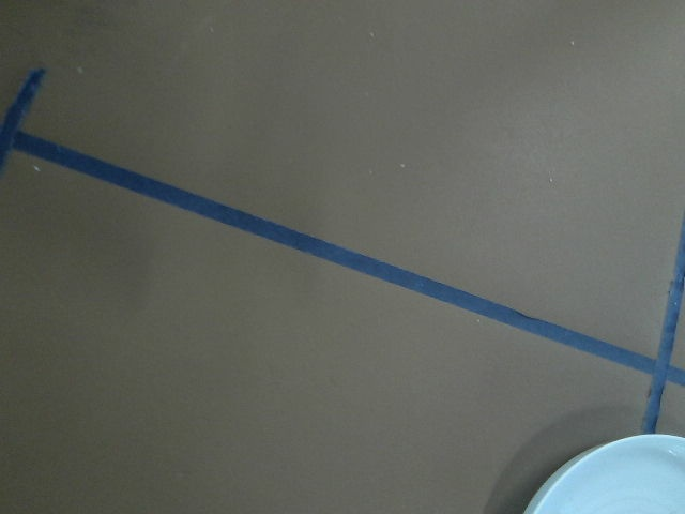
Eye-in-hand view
Input: Give the depth of the spot at pixel (214, 315) relative to the camera.
Output: I'd say 27.3 cm.
Input: The spot at pixel (608, 498) or the spot at pixel (103, 470): which one is farther away from the camera?
Output: Looks like the spot at pixel (608, 498).
Input: Looking at this photo, what's the depth of the spot at pixel (351, 478)?
Output: Roughly 27.8 cm from the viewpoint.
Input: Distance of the spot at pixel (680, 65) from the lens?
Output: 34.3 cm or so.
Input: the depth at the spot at pixel (206, 435)?
Output: Depth: 26.6 cm.
Input: Depth estimate for the spot at pixel (245, 440), please.
Output: Maybe 26.9 cm.
